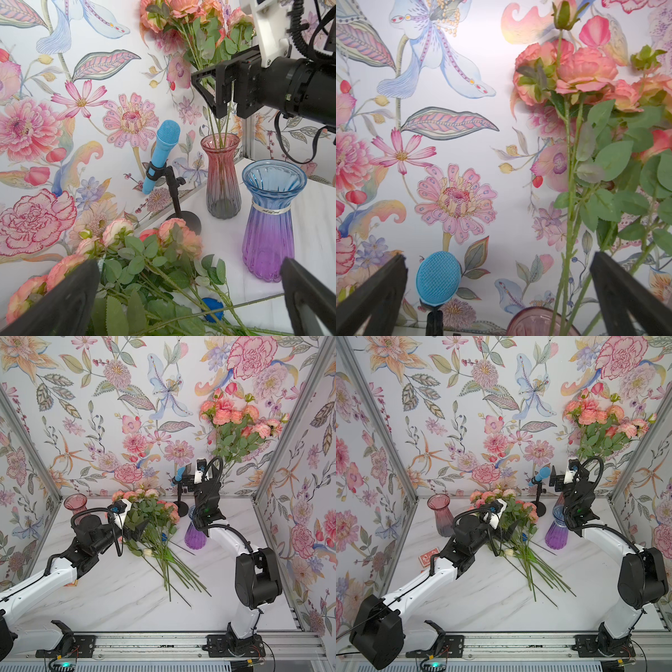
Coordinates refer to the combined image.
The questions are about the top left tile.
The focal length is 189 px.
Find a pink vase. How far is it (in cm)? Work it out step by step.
Location: (221, 174)
Edge pixels: (220, 133), (222, 218)
Apparent size = sqrt((222 - 220)**2 + (218 - 133)**2) = 85 px
Physical size ~ 22.4 cm
Distance from the camera = focal length * physical size / apparent size = 189 * 22.4 / 85 = 49.8 cm
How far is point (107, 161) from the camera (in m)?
0.478
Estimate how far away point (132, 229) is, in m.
0.466
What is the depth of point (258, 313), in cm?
34.5
